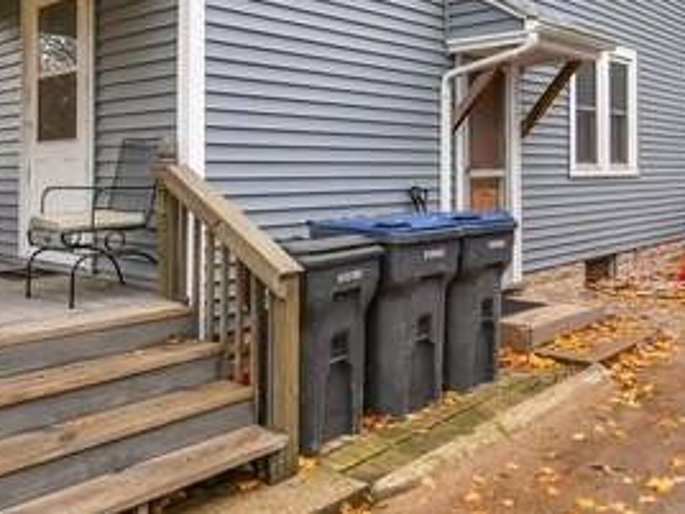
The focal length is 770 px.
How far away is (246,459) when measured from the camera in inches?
144

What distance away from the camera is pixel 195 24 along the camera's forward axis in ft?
15.3

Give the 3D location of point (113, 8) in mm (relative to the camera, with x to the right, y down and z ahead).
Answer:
(-1569, -1729, 5278)

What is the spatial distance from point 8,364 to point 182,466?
2.98 ft

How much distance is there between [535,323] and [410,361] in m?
1.83

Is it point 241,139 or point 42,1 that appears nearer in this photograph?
point 241,139

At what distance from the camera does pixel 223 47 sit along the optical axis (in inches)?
192

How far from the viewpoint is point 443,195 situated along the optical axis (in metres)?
6.75

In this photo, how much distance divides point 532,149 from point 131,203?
4.21m

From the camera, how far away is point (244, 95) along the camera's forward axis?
16.5 feet

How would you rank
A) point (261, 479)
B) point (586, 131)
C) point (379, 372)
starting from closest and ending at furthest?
point (261, 479) < point (379, 372) < point (586, 131)

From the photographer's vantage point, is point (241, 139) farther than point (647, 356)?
No

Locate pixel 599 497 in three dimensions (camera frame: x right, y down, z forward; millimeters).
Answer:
(1249, 1137, 3786)

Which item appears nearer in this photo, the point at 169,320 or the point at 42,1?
the point at 169,320

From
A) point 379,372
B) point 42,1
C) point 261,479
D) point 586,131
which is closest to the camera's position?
point 261,479

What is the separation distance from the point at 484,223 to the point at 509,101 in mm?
2685

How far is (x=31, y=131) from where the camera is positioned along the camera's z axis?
627cm

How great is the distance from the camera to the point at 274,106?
525cm

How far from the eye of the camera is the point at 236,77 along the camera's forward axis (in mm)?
4979

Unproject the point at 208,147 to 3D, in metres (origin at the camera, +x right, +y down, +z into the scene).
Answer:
(-0.83, -0.71, 4.87)

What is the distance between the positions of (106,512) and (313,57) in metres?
3.42

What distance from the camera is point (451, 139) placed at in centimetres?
673

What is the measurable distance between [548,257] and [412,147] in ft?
7.78
